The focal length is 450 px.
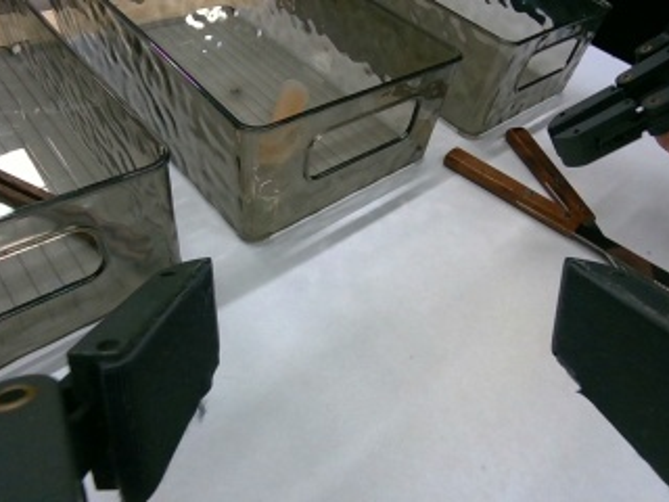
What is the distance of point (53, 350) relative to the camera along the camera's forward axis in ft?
0.641

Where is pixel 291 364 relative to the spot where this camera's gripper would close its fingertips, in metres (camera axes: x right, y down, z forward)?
(-0.034, 0.045, 0.095)

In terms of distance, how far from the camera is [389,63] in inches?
12.16

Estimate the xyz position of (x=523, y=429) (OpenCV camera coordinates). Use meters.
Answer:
(0.086, 0.081, 0.201)

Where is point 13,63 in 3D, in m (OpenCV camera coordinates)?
(-0.225, -0.131, 0.321)

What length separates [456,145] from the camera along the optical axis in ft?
1.103

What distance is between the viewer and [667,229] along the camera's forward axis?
1.012ft

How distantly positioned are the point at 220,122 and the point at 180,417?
0.153 meters

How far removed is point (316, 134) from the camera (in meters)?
0.218

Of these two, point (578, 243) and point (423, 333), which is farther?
point (578, 243)

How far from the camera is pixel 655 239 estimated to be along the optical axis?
0.299 meters

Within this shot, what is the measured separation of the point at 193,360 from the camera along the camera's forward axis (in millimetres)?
84

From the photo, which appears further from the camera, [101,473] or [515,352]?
[515,352]

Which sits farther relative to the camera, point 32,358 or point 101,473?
point 32,358

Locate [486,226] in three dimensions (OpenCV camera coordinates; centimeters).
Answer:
(9.6, -1.5, 28.4)

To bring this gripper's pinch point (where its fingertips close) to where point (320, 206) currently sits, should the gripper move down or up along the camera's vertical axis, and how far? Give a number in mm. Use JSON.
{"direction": "up", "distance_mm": 33}

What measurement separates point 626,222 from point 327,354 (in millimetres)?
236

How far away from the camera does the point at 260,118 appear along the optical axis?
0.320 meters

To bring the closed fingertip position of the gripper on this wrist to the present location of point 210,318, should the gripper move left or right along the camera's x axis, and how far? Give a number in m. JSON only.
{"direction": "left", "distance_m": 0.039}

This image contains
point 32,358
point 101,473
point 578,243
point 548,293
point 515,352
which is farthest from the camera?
point 578,243

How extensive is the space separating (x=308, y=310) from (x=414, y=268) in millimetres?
67

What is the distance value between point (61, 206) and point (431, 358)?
167mm

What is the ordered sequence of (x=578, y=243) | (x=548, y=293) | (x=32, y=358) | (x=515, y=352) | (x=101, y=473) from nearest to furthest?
1. (x=101, y=473)
2. (x=32, y=358)
3. (x=515, y=352)
4. (x=548, y=293)
5. (x=578, y=243)

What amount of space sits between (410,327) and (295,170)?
0.098 meters

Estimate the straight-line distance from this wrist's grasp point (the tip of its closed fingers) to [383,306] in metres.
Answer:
0.125

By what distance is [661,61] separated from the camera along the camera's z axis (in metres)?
0.229

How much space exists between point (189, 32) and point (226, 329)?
0.291m
